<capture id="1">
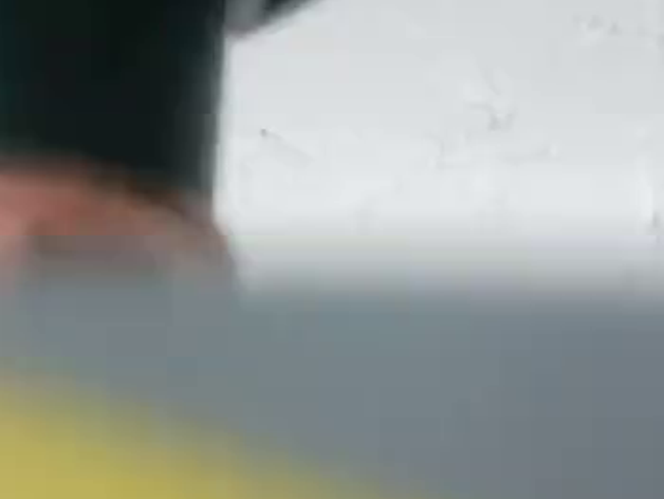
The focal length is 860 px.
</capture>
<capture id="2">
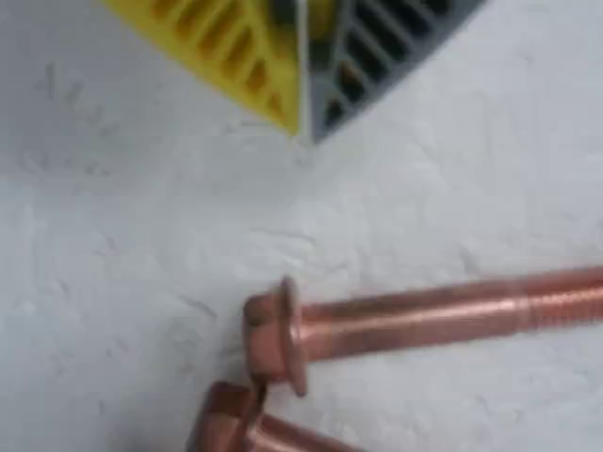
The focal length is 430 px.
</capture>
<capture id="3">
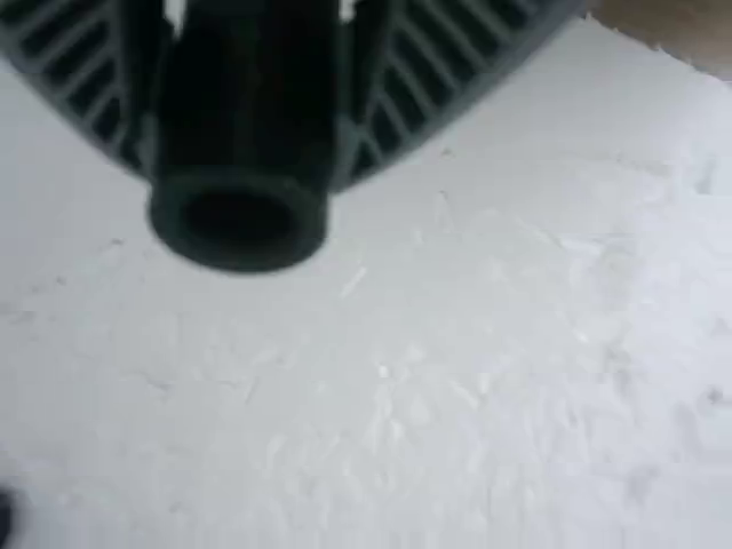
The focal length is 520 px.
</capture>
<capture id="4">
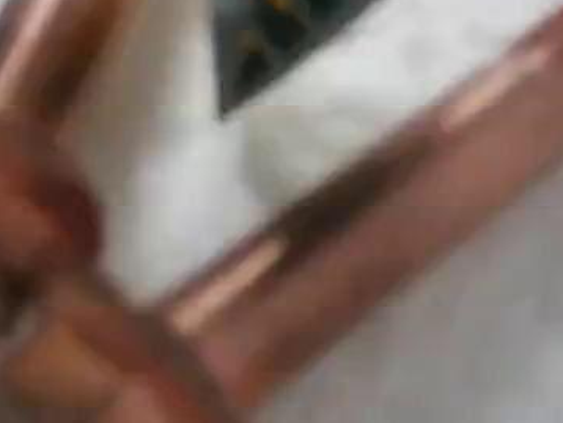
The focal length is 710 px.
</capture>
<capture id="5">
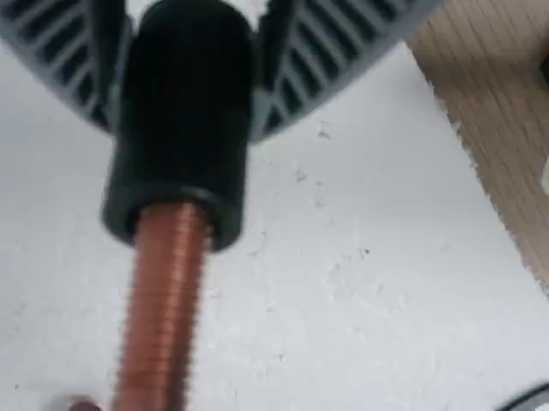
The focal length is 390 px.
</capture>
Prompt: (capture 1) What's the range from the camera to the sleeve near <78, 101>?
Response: The camera is 98 mm from the sleeve near <78, 101>.

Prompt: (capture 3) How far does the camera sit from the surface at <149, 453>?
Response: I'd say 281 mm.

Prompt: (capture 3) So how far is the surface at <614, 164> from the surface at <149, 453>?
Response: Around 282 mm.

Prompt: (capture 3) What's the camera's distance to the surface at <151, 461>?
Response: Looks like 282 mm.

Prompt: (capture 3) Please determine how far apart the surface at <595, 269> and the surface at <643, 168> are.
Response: Roughly 53 mm in a straight line.

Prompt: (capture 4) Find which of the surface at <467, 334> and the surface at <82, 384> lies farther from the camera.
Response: The surface at <467, 334> is the more distant one.

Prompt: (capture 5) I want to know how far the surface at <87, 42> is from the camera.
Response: Somewhere near 56 mm.

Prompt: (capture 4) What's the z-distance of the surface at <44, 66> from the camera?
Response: 113 mm or so.

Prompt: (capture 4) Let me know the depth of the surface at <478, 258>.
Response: Roughly 143 mm from the viewpoint.

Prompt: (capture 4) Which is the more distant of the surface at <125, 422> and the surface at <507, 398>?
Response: The surface at <507, 398> is deeper.

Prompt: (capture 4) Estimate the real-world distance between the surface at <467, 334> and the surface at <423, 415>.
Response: It's about 20 mm.

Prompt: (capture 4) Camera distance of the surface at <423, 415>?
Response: Looks like 153 mm.

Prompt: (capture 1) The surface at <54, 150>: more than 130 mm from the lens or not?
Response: no

